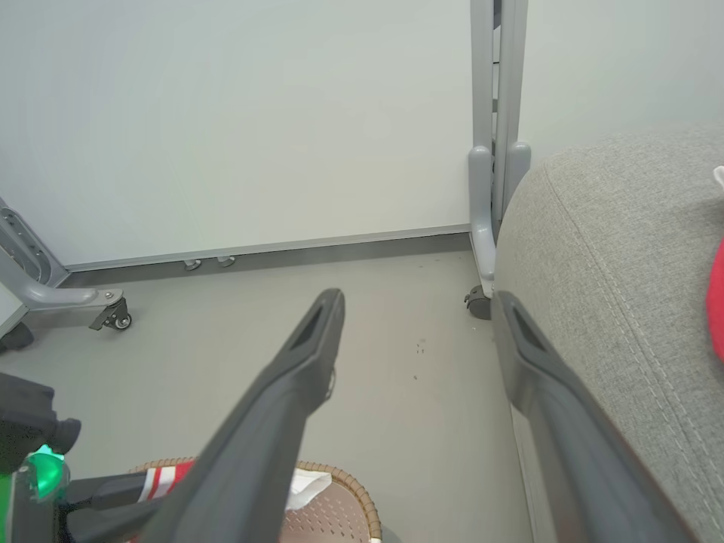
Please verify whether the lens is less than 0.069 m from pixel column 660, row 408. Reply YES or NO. NO
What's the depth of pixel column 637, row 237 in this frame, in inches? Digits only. 9.0
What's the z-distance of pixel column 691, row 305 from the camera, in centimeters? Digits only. 17.9
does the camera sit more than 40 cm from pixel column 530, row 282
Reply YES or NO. NO
